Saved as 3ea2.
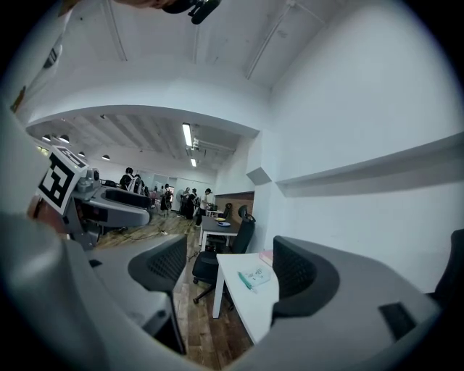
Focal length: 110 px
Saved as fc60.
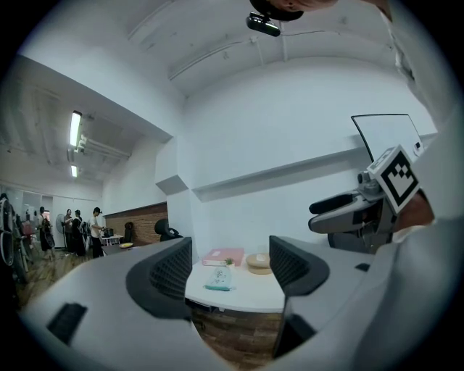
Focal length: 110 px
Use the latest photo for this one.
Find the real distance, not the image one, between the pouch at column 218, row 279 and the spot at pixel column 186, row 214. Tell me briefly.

Just about 0.76 metres.

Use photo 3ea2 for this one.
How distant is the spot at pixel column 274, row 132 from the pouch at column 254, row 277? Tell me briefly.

roughly 1.50 metres

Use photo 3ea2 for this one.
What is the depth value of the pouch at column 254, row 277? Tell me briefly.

It's roughly 0.50 metres from the lens.

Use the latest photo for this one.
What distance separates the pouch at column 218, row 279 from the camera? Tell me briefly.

Roughly 0.54 metres.

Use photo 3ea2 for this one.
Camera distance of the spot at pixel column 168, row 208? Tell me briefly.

Approximately 4.68 metres.

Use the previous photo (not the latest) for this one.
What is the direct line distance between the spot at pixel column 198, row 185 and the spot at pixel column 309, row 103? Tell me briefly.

Just about 4.98 metres.

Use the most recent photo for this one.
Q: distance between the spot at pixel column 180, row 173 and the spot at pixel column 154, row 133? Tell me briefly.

Around 0.60 metres.

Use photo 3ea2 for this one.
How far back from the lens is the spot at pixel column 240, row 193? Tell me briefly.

The depth is 2.50 metres.

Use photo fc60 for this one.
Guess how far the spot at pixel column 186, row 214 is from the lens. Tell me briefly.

Roughly 1.13 metres from the viewpoint.

